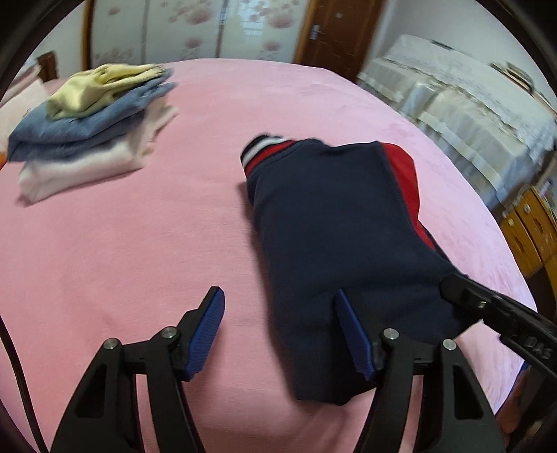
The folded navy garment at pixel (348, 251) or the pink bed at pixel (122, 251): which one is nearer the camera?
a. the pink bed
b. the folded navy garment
b.
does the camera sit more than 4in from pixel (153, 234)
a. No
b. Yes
b.
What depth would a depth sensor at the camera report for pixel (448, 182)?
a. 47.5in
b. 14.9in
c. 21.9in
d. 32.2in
b.
